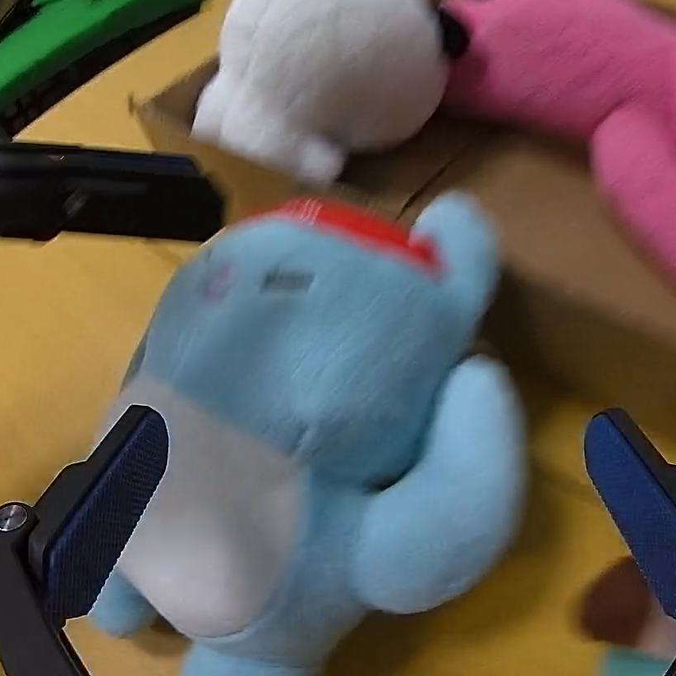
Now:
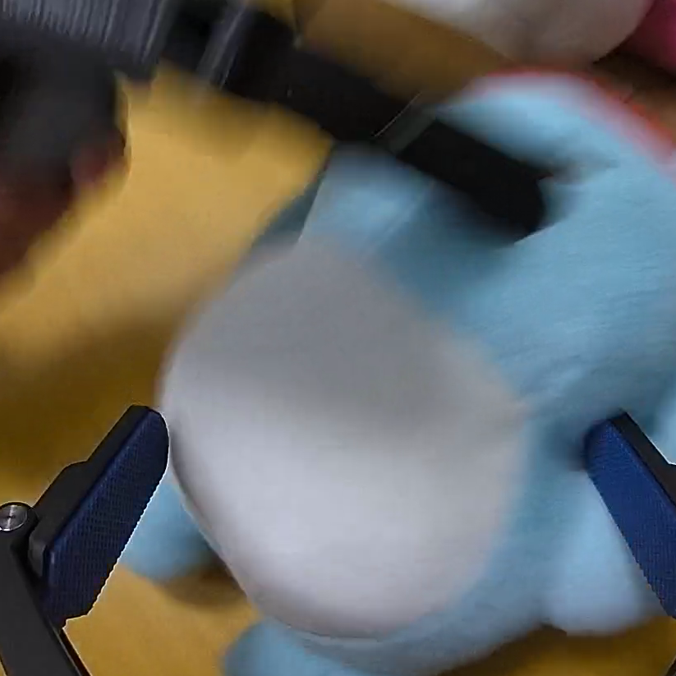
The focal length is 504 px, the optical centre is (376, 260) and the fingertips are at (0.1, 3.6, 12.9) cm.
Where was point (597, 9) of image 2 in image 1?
[392, 99]
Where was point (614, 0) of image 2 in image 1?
[408, 85]
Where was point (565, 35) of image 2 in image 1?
[369, 130]
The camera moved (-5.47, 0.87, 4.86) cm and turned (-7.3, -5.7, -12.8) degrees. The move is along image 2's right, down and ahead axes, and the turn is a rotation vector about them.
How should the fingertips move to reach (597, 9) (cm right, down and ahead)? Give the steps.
In image 1: (392, 99)
Lens distortion: too large to triangulate
Depth by eye: about 22.2 cm
Right of the camera: about 11.6 cm
Down from the camera: about -13.2 cm
From the fingertips = (right, down, depth) - fingertips = (11.6, -13.2, 22.2) - (0.1, 3.6, 12.9) = (11.5, -16.8, 9.3) cm
Between the fingers? no
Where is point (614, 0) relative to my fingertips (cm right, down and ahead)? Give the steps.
In image 1: (408, 85)
Lens distortion: too large to triangulate
Depth by eye: about 21.8 cm
Right of the camera: about 12.6 cm
Down from the camera: about -13.7 cm
From the fingertips = (right, down, depth) - fingertips = (12.6, -13.7, 21.8) - (0.1, 3.6, 12.9) = (12.5, -17.3, 8.9) cm
Between the fingers? no
